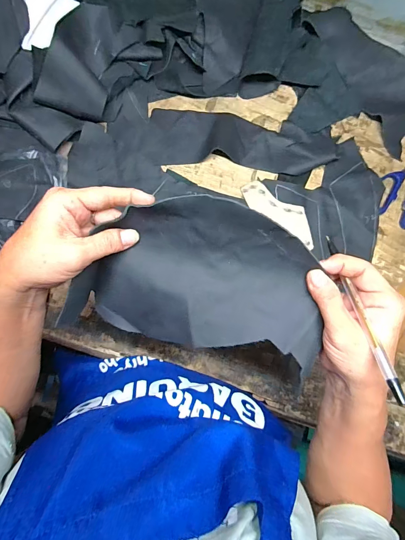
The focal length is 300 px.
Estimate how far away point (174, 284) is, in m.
0.242
